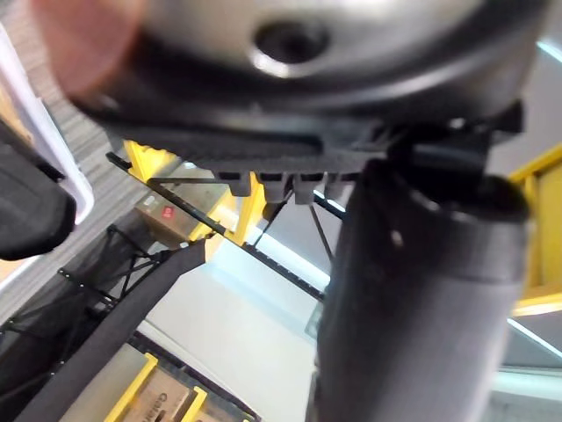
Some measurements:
**Question:** So how far away from us is the spot at x=329, y=287 in this picture?
**Answer:** About 6.5 centimeters.

**Question:** Find out if the spot at x=331, y=291 is farther than 4.7 centimeters from the camera
**Answer:** Yes.

**Question:** What's the depth of the spot at x=357, y=96 in this frame?
**Answer:** About 4.1 centimeters.

